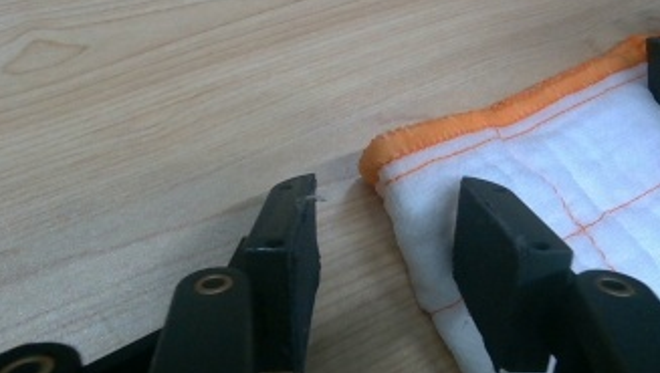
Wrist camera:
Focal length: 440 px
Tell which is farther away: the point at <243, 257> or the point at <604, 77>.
The point at <604, 77>
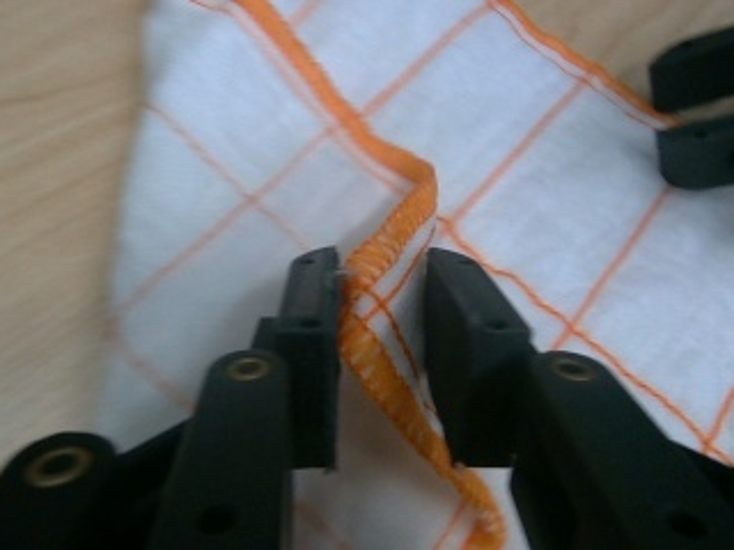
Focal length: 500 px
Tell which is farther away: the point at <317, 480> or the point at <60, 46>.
The point at <60, 46>
